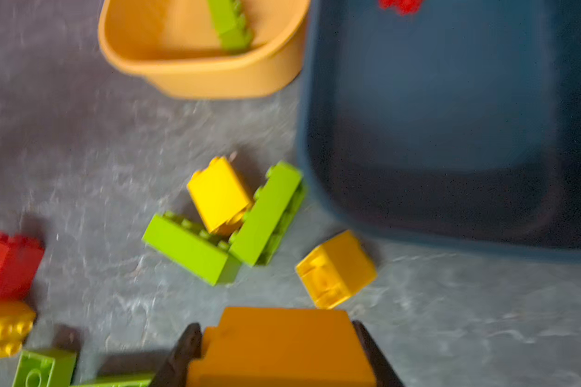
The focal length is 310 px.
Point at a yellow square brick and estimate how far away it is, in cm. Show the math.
Position in the image: (217, 190)
Opposite edges: (197, 210), (243, 184)
Size in pixels = √((243 − 197)² + (210 − 184)²) = 53 px
Real size ≈ 3.6 cm
Depth = focal length × real size / size in pixels = 310 × 3.6 / 53 = 21.1 cm
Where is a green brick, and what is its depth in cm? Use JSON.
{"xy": [179, 238], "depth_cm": 21.2}
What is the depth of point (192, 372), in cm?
7.1
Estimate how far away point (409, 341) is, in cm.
18.9
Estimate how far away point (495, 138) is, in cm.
20.5
